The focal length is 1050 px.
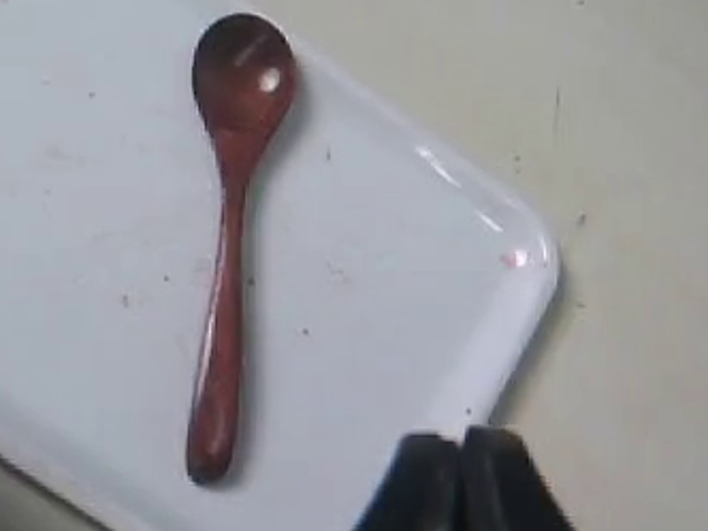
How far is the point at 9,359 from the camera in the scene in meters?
0.35

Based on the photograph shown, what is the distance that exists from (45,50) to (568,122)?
0.23m

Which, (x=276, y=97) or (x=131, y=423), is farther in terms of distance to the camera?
(x=276, y=97)

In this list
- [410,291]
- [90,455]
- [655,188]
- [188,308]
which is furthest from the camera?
[655,188]

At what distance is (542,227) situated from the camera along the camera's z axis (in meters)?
0.43

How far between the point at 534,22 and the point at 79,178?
0.23m

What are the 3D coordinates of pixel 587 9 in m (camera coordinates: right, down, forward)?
(0.116, -0.128, 0.512)

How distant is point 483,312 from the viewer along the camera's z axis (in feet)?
1.36

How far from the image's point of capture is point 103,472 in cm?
34.9

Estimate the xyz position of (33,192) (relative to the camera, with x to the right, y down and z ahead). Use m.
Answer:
(-0.110, -0.025, 0.380)

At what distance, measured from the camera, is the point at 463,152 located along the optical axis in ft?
1.47

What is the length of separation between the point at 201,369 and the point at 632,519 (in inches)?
6.87

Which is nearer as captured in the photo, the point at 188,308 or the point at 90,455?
the point at 90,455

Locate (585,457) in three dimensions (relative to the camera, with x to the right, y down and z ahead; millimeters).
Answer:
(90, 75, 407)

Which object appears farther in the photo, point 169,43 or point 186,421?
point 169,43

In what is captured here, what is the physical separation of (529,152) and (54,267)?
8.14 inches

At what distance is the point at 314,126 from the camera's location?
0.43 m

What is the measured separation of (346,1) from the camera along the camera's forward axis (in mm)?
465

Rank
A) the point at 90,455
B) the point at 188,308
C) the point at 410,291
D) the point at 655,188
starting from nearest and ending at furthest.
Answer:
the point at 90,455 → the point at 188,308 → the point at 410,291 → the point at 655,188

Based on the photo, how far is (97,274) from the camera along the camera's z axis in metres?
0.38

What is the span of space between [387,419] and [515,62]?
0.19 m

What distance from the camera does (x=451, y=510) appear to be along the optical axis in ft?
0.32

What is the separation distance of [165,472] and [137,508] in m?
0.01
